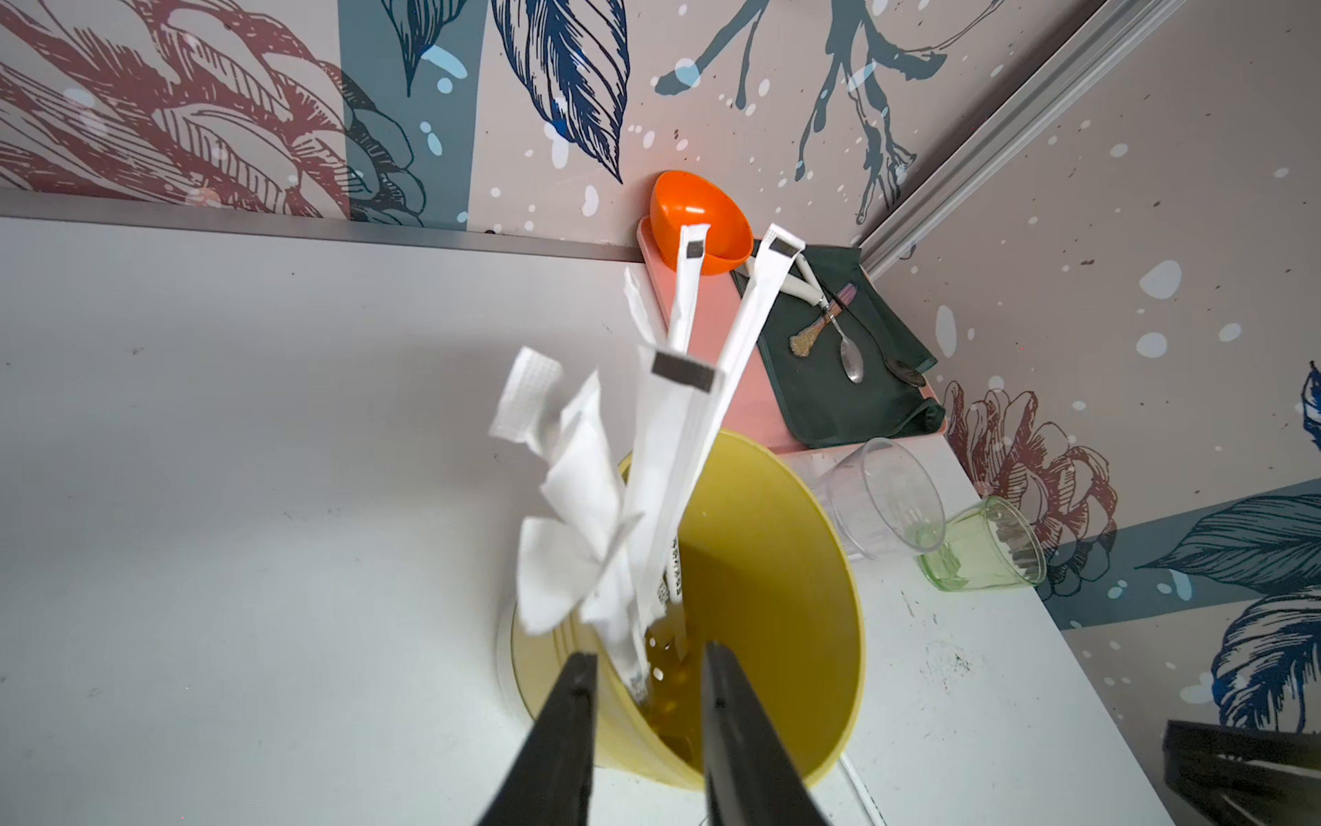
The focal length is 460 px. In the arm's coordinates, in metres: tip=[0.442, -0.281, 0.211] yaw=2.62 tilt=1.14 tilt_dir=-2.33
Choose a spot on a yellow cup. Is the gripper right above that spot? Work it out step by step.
Yellow cup: pixel (768, 577)
Spot straight below the gripper: (478, 718)
Gap right in the image ≈ 0.103 m
Gap up in the image ≈ 0.050 m
Image right, in the arm's axes = (cos(yaw), sin(yaw)) = (cos(2.62), sin(2.62)) = (-0.867, 0.498)
Image up, in the arm's axes = (-sin(yaw), cos(yaw)) = (-0.498, -0.867)
Move = gap right * image right + gap up * image up = 0.103 * (-0.867, 0.498) + 0.050 * (-0.498, -0.867) = (-0.114, 0.008) m
Target = tip + move = (0.442, -0.281) + (-0.114, 0.008) = (0.328, -0.273) m
Distance to move = sqrt((-0.114)^2 + 0.008^2) = 0.114 m
Lined up (within 0.02 m)? 0.114 >= 0.02, so no
